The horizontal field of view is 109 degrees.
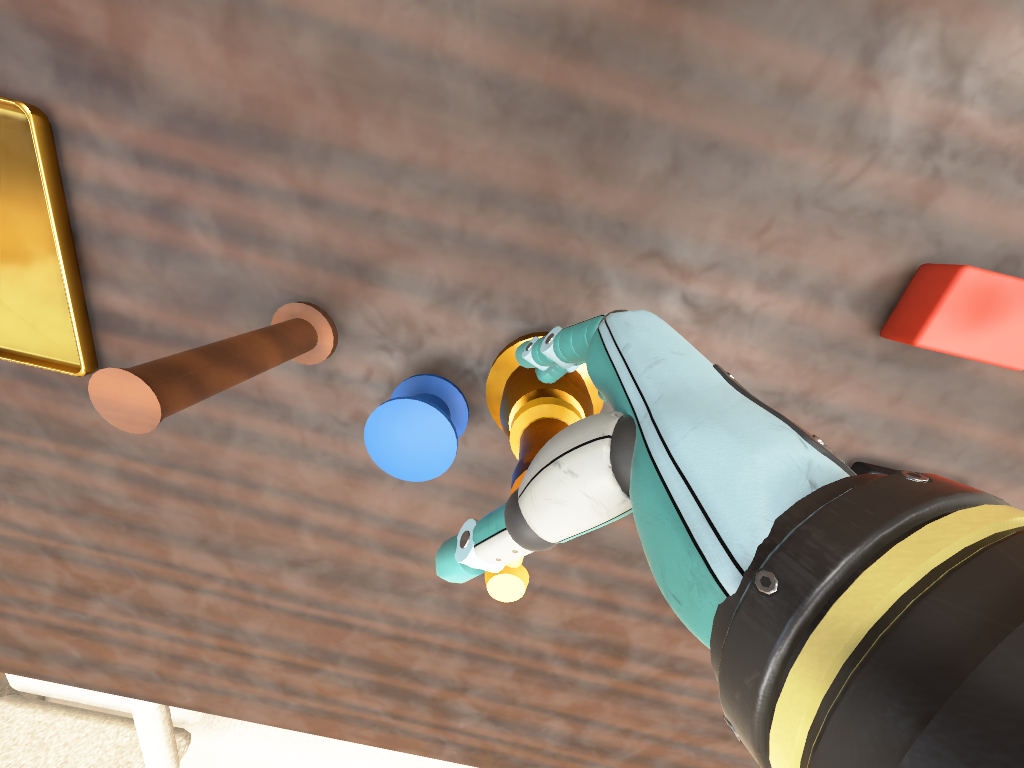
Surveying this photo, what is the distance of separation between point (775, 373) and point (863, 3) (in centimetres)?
24.9

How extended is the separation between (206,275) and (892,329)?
0.571 metres

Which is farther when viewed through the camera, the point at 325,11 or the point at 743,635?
the point at 325,11

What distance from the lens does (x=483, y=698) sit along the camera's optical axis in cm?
50.1

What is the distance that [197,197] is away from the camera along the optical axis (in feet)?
0.969

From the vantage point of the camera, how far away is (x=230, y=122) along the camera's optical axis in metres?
0.275

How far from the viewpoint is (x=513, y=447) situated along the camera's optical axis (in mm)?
246

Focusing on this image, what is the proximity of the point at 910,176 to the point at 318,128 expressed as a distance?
0.435m

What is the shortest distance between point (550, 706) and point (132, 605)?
0.566 meters

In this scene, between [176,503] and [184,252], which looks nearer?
[184,252]

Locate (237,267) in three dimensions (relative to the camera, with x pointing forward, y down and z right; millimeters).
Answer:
(313, -100, -235)

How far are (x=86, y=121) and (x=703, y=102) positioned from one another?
46.1 centimetres

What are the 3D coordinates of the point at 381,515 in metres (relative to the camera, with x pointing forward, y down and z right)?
(0.399, 0.144, -0.143)

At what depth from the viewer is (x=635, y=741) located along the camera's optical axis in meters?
0.516

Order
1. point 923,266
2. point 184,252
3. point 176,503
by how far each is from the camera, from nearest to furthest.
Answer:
1. point 923,266
2. point 184,252
3. point 176,503

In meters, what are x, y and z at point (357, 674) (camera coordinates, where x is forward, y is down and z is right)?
(0.497, 0.395, -0.210)

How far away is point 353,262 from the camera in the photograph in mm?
306

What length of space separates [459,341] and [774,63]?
0.296 metres

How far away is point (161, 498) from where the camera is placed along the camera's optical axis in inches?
16.04

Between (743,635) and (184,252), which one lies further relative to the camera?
(184,252)

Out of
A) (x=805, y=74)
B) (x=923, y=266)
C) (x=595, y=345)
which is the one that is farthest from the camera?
(x=923, y=266)

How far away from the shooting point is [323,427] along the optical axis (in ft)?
1.195

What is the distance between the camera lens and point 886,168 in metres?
0.263
